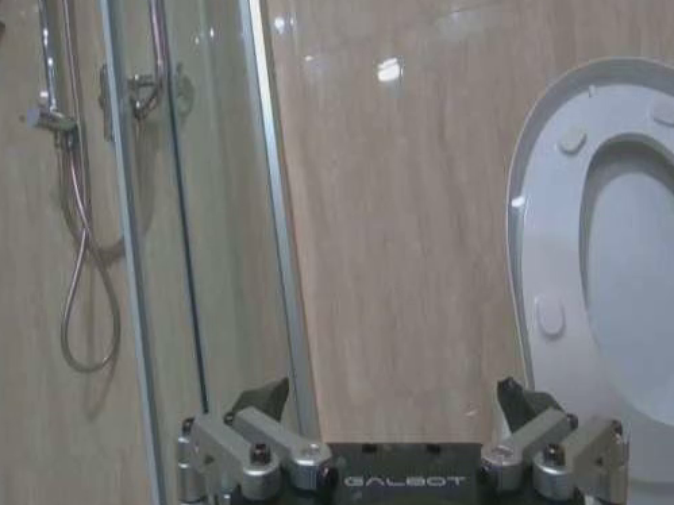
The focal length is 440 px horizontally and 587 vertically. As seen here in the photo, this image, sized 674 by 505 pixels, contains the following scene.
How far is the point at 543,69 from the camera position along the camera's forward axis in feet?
2.91

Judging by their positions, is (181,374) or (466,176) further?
(466,176)

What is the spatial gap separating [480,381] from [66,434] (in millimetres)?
956

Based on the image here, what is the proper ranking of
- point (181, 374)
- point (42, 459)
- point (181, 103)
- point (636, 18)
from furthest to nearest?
point (42, 459), point (636, 18), point (181, 103), point (181, 374)

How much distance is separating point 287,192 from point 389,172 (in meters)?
0.22

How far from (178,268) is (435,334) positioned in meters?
0.52

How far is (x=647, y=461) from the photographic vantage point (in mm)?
488

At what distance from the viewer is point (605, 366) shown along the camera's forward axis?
518 millimetres

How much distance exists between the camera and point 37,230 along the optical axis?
113.4 cm

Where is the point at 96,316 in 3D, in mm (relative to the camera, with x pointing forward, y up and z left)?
(1079, -113, 563)

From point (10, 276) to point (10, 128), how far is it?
10.88 inches

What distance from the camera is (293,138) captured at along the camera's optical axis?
98.1cm

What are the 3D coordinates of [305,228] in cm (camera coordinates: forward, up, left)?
(95.9, 3.9, 6.8)

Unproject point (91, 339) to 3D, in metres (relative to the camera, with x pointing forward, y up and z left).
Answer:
(1.081, -0.153, 0.576)

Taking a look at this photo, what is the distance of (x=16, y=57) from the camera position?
46.18 inches

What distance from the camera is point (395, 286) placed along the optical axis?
2.983ft

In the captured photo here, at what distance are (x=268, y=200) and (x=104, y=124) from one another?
43.6cm

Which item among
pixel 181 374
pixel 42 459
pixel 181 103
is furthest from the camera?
pixel 42 459

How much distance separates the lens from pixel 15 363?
1.13m

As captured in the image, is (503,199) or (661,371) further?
(503,199)

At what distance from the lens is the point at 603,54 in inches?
34.17

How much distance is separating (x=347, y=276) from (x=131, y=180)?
1.551ft

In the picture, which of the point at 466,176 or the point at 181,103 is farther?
the point at 466,176
